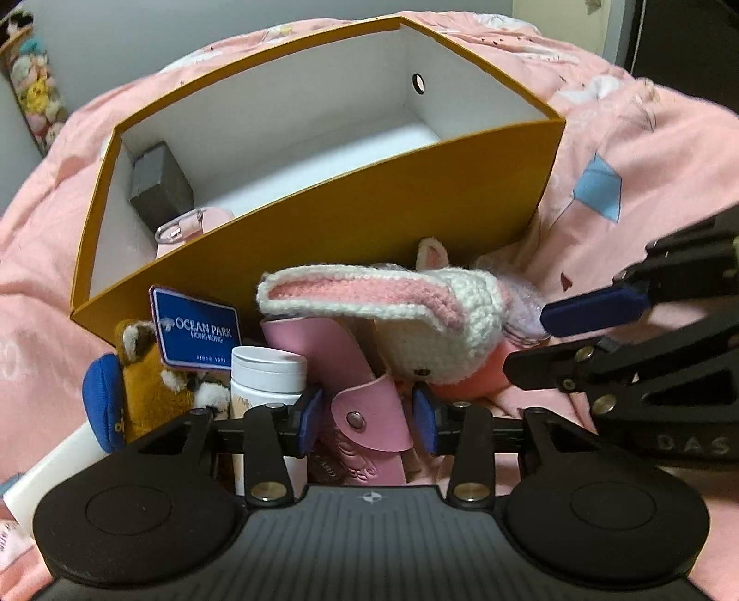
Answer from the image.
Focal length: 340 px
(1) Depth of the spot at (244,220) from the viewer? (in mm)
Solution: 142 mm
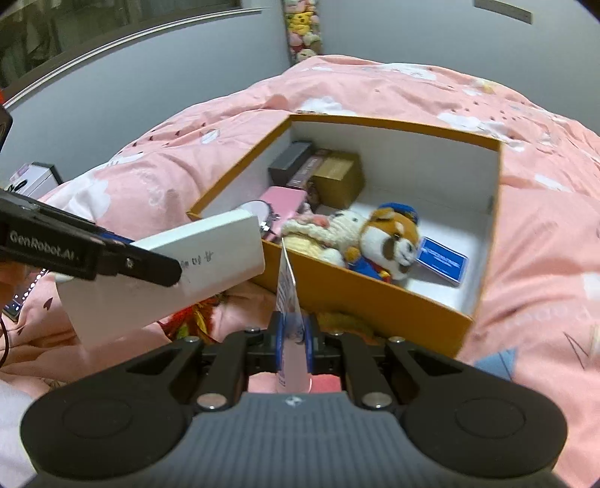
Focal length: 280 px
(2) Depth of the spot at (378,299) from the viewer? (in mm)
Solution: 198 mm
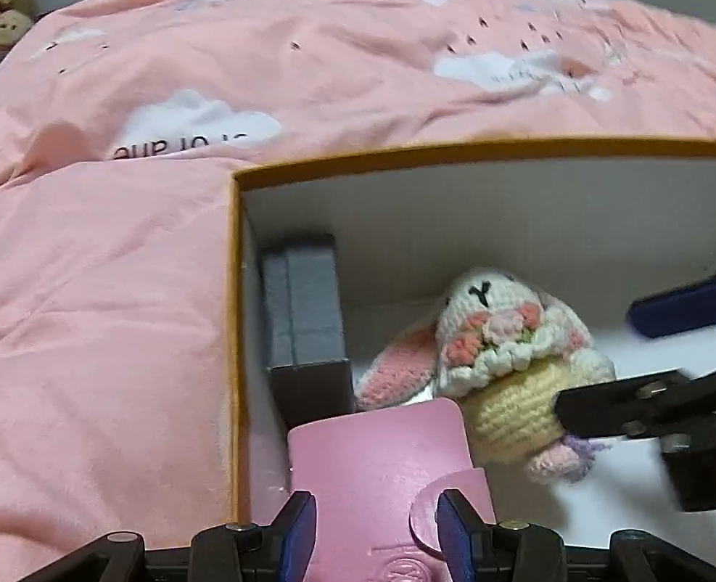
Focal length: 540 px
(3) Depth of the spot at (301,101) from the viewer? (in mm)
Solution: 474 mm
